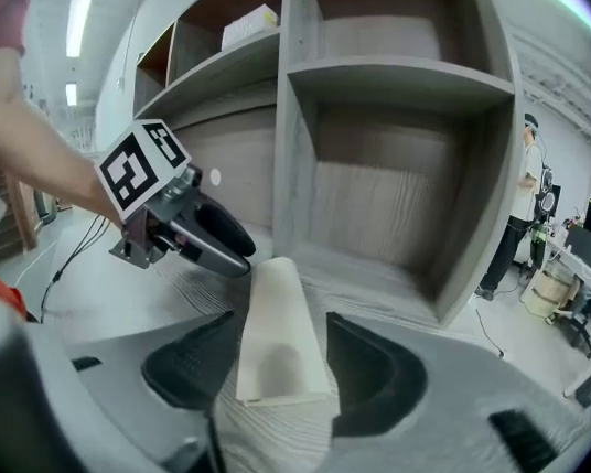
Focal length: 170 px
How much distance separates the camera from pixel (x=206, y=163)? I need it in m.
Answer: 0.439 meters
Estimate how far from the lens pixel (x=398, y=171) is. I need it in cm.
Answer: 24.6 centimeters
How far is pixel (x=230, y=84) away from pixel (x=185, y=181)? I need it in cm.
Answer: 28.6 centimeters
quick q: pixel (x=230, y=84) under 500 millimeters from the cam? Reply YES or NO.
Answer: YES
